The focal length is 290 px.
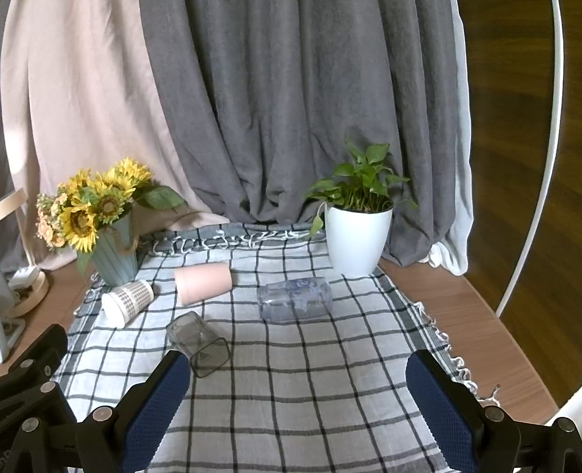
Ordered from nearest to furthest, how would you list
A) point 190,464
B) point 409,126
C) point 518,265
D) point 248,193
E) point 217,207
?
point 190,464
point 518,265
point 409,126
point 248,193
point 217,207

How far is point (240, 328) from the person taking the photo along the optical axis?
1.579ft

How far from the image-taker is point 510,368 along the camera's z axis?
35.6cm

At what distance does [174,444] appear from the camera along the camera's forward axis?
0.28 meters

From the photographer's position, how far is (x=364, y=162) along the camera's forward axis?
572 mm

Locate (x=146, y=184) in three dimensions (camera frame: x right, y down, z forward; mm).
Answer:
(-344, -132, 629)

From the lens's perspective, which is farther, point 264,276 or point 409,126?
point 264,276

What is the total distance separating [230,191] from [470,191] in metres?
0.56

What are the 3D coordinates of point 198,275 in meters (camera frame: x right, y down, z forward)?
(-0.175, 0.070, 0.524)

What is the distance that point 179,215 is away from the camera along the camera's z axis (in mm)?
742

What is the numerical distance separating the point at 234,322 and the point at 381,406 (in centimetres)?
28.8

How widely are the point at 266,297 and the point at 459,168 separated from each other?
0.50 metres

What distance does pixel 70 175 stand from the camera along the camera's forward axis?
572 millimetres

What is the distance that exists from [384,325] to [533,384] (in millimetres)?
309

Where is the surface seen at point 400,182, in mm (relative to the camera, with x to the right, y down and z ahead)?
(247, -129, 623)

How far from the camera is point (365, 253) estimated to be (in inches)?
22.78

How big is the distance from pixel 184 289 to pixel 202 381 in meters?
0.18

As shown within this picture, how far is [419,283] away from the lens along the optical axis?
1.931 feet

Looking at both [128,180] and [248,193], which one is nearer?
[128,180]

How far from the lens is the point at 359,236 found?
55.3 cm

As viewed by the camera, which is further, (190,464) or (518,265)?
(518,265)

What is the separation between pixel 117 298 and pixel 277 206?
458 millimetres

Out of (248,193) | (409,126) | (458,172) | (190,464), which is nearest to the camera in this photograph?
(190,464)
